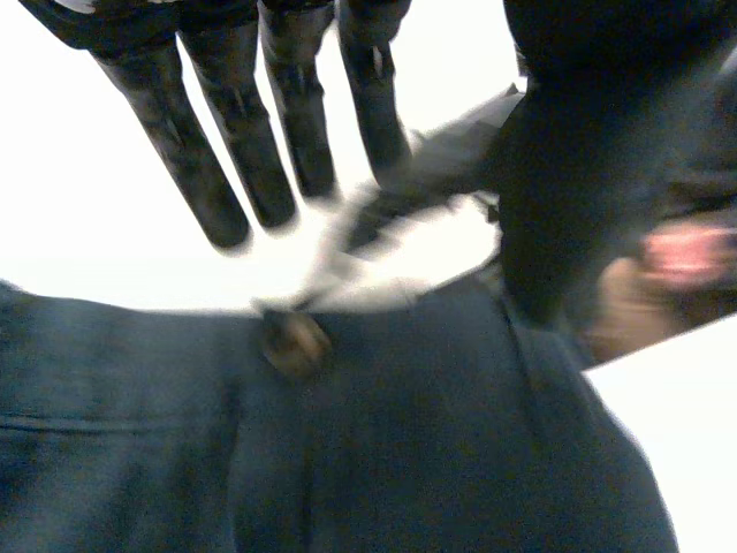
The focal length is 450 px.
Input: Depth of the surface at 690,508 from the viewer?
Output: 12.0 inches.
